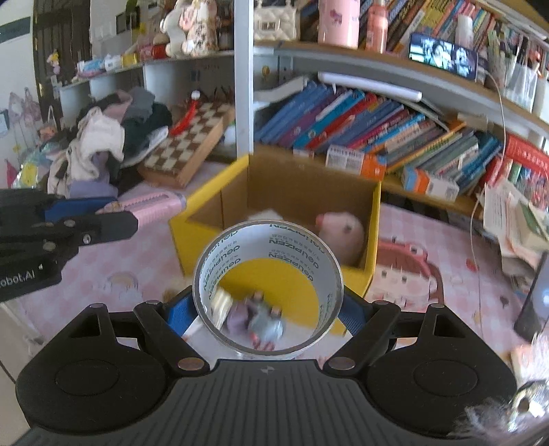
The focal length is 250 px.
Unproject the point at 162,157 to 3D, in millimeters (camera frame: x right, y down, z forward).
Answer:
(-252, -172, 573)

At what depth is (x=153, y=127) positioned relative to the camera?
0.645 meters

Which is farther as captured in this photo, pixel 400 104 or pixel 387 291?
pixel 400 104

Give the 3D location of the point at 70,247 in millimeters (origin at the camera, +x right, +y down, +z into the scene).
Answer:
(-94, 9, 97)

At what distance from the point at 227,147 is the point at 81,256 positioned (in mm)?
501

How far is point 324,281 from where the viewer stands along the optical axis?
133mm

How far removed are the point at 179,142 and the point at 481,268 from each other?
744 mm

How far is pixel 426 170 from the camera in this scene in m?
0.532

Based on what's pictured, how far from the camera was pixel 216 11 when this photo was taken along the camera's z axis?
0.481 meters

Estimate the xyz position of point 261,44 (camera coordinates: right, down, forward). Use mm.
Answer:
(-8, -414, 468)

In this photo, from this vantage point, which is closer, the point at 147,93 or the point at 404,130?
the point at 404,130

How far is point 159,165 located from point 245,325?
0.443 meters

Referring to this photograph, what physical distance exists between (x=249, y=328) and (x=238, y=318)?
0.057 ft

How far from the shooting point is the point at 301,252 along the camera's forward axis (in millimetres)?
147

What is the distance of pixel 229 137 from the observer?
2.296 ft

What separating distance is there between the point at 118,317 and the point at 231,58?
0.951 metres

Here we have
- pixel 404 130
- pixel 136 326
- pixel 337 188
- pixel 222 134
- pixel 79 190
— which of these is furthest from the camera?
pixel 222 134

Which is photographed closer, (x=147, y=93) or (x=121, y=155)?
(x=121, y=155)

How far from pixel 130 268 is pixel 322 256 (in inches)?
13.80

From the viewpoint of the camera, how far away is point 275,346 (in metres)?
0.285

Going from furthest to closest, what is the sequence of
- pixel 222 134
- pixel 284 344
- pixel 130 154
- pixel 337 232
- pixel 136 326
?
pixel 222 134, pixel 130 154, pixel 337 232, pixel 284 344, pixel 136 326

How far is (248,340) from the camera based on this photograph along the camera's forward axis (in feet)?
0.955

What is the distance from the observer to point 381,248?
1.396 feet
